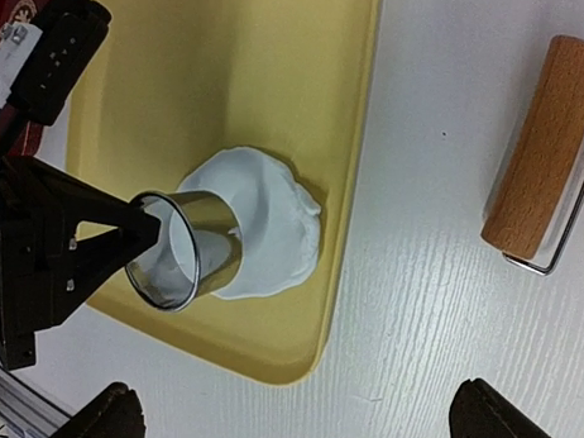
How far would I have to move to get from the spot at pixel [248, 91] to the tray located at [285, 47] in a straight line?
(A) 0.8 cm
(B) 3.4 cm
(C) 0.4 cm
(D) 1.7 cm
(B) 3.4 cm
Find the depth of the tray located at [285, 47].
(A) 40.1 cm
(B) 23.5 cm
(C) 116.8 cm
(D) 68.4 cm
(B) 23.5 cm
please estimate depth for the spot at pixel [225, 234]
(A) 23.9 cm
(B) 13.2 cm
(A) 23.9 cm
Tell me which of the spot at pixel [494, 167] and the spot at pixel [248, 91] sits nearer to the lens.
(A) the spot at pixel [494, 167]
(B) the spot at pixel [248, 91]
(A) the spot at pixel [494, 167]
Find the distance between the spot at pixel [339, 377] and the camera.
(A) 39.9 cm
(B) 25.8 cm
(C) 16.7 cm
(B) 25.8 cm
